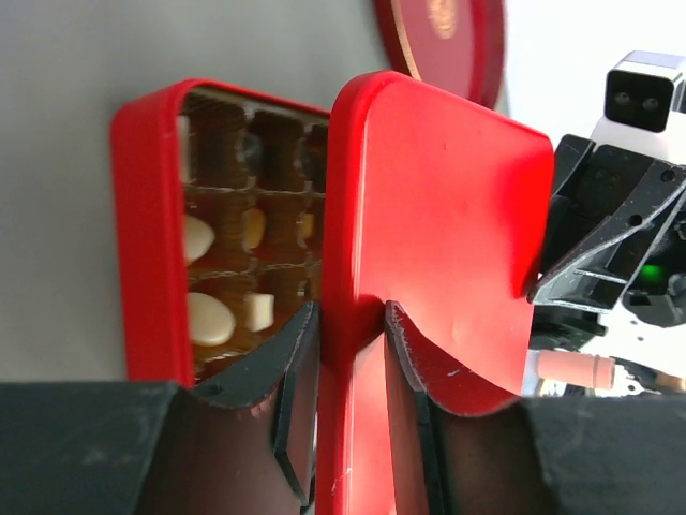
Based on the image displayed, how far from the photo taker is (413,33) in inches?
16.64

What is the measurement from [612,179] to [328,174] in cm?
23.2

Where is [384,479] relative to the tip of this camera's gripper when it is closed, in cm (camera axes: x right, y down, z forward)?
(1.3, 6.7, 1.3)

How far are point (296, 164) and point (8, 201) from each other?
14.3 cm

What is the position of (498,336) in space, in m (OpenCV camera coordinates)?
(0.080, 0.041, 0.222)

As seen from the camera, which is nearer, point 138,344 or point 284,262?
point 138,344

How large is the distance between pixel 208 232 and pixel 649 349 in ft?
1.57

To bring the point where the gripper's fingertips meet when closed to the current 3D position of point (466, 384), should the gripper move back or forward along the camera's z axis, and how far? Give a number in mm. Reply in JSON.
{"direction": "back", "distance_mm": 73}

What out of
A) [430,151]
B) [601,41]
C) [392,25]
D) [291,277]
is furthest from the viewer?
[601,41]

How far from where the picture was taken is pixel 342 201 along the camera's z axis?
132mm

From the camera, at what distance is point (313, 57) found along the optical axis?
316 mm

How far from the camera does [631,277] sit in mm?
263

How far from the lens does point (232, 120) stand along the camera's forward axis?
21.7cm

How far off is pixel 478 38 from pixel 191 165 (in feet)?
1.61

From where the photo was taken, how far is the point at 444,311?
0.596 feet

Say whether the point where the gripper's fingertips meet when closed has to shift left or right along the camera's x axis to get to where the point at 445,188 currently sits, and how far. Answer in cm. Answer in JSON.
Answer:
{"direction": "right", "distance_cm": 3.8}

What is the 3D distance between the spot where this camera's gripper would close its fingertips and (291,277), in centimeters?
11.8

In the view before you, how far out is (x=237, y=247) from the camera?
8.99 inches

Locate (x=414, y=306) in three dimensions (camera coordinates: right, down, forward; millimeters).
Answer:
(26, 19, 165)

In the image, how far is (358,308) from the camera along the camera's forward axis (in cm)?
13.9

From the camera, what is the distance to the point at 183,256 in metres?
0.18

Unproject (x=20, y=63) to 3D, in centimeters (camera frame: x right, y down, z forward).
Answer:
(-14.0, -8.3, 17.7)

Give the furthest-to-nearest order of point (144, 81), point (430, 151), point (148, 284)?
1. point (144, 81)
2. point (148, 284)
3. point (430, 151)

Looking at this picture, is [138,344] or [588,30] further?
[588,30]

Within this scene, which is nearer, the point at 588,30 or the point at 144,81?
the point at 144,81

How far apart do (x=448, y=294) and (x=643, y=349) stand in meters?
0.40

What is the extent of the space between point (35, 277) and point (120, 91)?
0.10 meters
